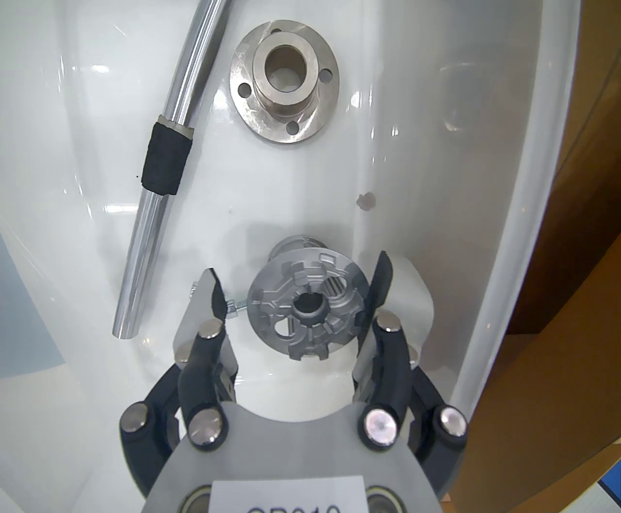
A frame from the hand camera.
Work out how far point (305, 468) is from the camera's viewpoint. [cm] approximately 5.0 cm
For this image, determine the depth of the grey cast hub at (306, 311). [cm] approximately 11.3 cm
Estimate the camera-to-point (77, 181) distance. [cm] approximately 13.7 cm
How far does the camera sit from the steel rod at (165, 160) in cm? approximately 12.2 cm
